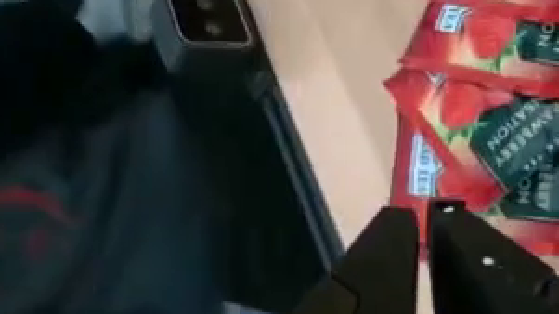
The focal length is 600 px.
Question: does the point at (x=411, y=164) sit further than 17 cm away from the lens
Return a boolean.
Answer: True

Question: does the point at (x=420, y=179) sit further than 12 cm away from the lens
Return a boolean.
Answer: True

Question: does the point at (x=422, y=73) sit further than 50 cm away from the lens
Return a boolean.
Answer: False

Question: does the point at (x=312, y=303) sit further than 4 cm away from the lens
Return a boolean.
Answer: True

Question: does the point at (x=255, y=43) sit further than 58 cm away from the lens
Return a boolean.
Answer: False

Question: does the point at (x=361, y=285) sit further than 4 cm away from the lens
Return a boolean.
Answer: True

